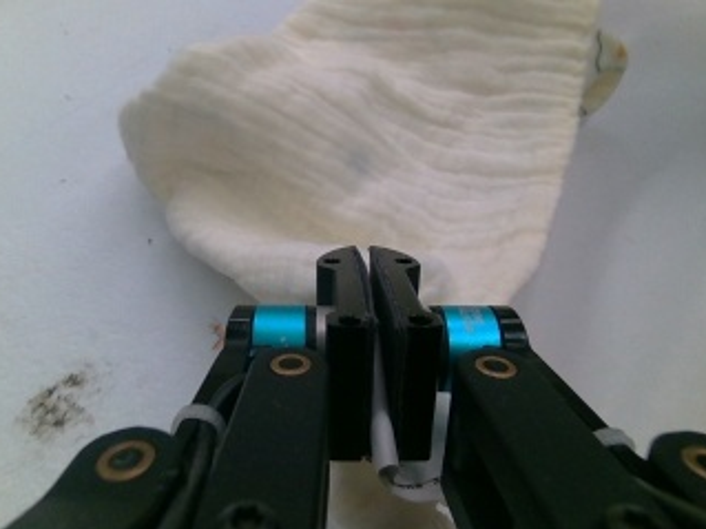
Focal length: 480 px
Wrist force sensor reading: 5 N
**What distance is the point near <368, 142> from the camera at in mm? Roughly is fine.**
170

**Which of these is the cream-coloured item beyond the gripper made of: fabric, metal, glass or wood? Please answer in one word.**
Fabric

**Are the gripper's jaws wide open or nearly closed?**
Nearly closed.

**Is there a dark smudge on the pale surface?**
Yes, there is.

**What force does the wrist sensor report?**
5 N

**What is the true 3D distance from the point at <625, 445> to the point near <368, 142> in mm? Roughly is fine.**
129

